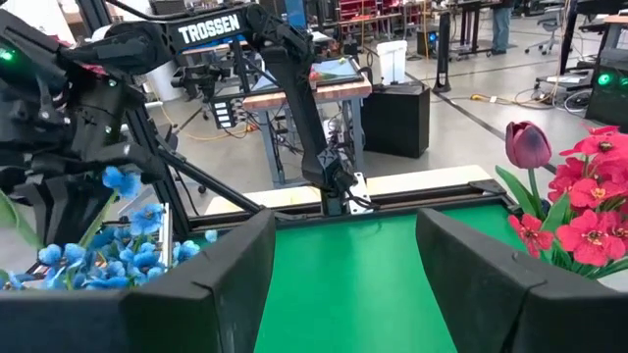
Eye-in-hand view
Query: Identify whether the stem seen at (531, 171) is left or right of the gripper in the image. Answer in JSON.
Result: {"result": "right"}
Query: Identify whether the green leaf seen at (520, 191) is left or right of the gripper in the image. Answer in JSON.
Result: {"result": "right"}
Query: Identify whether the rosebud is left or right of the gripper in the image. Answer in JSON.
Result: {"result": "right"}
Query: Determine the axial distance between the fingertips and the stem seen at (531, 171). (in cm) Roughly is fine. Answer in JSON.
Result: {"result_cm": 17}
